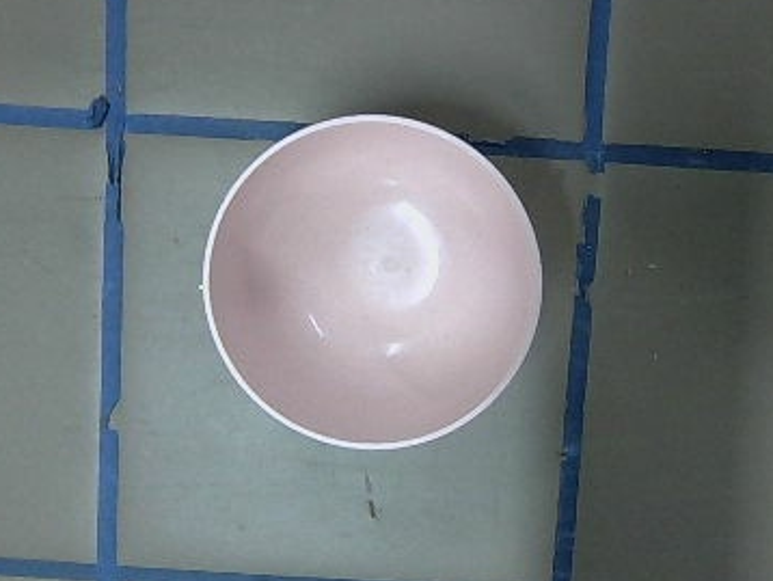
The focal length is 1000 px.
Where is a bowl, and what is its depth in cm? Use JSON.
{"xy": [372, 271], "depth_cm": 50.2}
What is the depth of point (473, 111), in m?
0.499
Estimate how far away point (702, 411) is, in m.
0.517
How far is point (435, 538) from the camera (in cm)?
52.5
